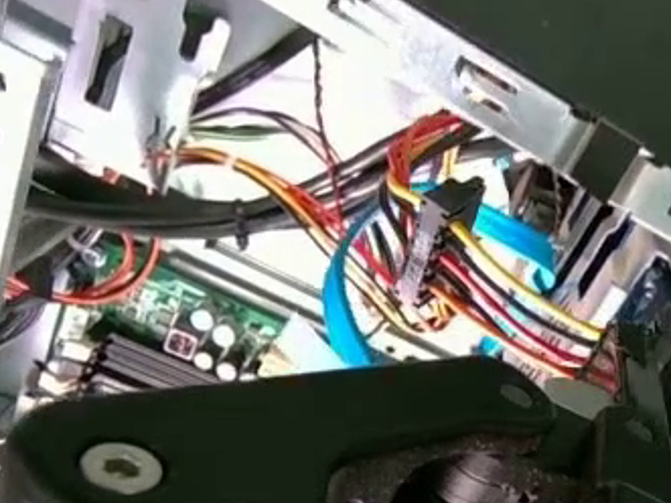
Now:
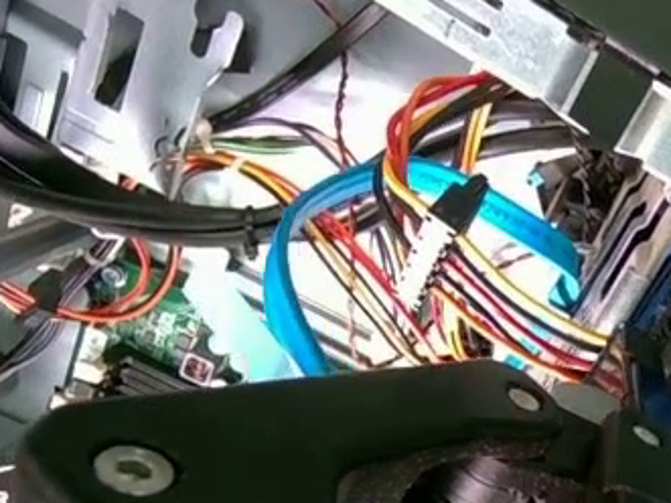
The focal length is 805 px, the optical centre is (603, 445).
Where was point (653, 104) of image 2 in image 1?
[639, 167]
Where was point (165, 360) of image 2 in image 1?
[147, 334]
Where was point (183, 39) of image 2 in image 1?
[172, 44]
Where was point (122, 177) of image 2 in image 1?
[106, 169]
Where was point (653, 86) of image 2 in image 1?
[639, 153]
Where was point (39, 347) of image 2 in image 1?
[22, 327]
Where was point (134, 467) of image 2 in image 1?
on the gripper
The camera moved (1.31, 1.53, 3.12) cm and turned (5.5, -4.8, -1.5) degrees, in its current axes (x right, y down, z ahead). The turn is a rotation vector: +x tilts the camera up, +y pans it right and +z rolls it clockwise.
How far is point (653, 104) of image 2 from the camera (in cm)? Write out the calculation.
Match in image 1: (639, 167)
Lens distortion: small
With the camera's turn undone = (639, 167) rotated by (-5.5, 4.8, 1.5) degrees = (711, 251)
Parallax in y = 251 − 104 = 147 px
Pixels from centre = 251 − 445 = -194 px
Depth = (focal length × move down − pixels from centre × move ahead) / parallax = (805 × 1.53 − (-194) × 3.12) / 147 = (1231.65 − (-605.28)) / 147 = 1836.93 / 147 = 12.5 cm
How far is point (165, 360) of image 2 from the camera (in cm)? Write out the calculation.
Match in image 1: (147, 334)
Lens distortion: small
With the camera's turn undone = (147, 334) rotated by (-5.5, 4.8, 1.5) degrees = (238, 405)
Parallax in x = 238 − 165 = 73 px
Pixels from centre = 238 − 603 = -365 px
Depth = (focal length × move right − pixels from centre × move ahead) / parallax = (805 × 1.31 − (-365) × 3.12) / 73 = (1054.55 − (-1138.8)) / 73 = 2193.35 / 73 = 30.0 cm
